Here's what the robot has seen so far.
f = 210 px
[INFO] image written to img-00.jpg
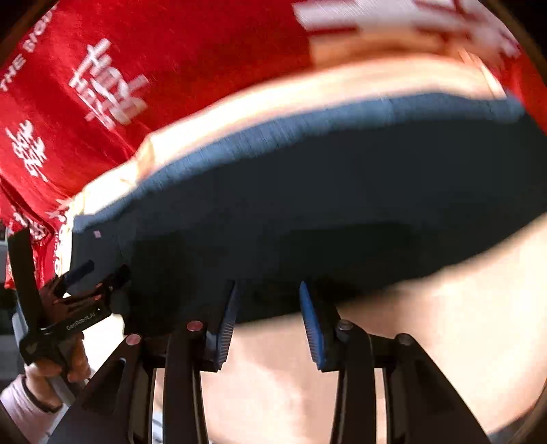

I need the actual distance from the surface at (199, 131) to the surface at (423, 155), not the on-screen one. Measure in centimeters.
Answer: About 26.5 centimeters
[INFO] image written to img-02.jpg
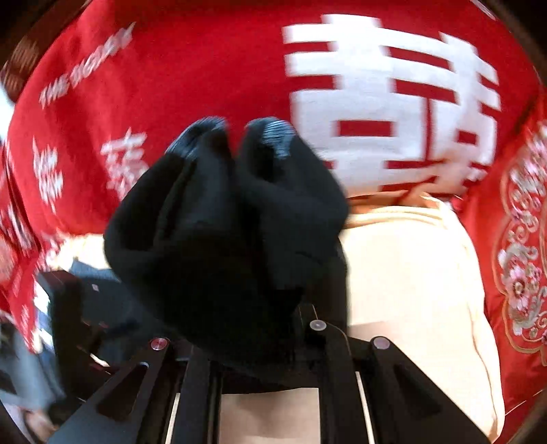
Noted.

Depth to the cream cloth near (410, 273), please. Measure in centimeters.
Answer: About 22.7 centimeters
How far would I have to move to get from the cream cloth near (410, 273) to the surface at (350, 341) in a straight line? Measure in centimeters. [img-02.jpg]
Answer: About 22.1 centimeters
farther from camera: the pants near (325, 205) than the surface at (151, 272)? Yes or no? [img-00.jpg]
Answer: No
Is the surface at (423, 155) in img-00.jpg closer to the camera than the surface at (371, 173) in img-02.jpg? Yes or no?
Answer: Yes
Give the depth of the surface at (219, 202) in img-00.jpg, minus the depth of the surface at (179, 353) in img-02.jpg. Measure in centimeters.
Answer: 13.2 centimeters
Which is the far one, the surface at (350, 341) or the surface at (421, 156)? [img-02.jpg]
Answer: The surface at (421, 156)
